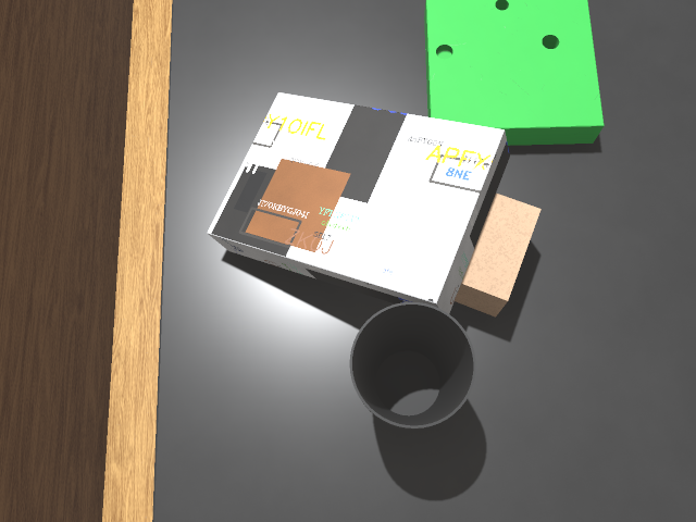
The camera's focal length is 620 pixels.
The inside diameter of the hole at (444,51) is 0.5 inches.
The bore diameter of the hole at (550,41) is 0.5 inches.
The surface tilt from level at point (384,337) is 82°.
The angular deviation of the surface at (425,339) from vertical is 10°.
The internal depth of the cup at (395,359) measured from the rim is 3.8 inches.
